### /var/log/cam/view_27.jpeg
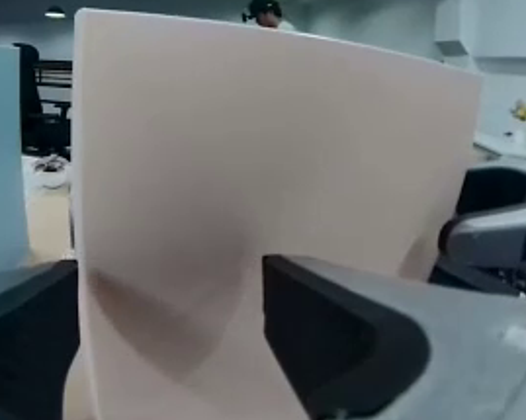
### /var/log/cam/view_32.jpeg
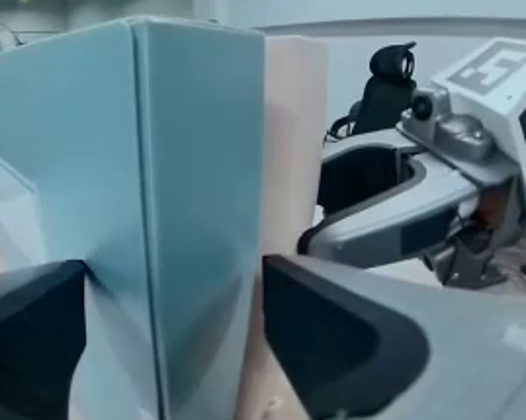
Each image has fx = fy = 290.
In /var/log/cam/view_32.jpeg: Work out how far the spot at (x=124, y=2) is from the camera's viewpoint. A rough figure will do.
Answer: Estimated at 12 feet.
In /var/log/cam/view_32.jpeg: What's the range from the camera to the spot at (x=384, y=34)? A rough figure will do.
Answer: Looks like 8 feet.
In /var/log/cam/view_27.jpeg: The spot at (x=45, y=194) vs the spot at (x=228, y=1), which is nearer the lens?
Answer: It's the spot at (x=45, y=194).
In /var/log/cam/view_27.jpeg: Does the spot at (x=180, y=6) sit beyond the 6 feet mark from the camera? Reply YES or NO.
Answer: YES
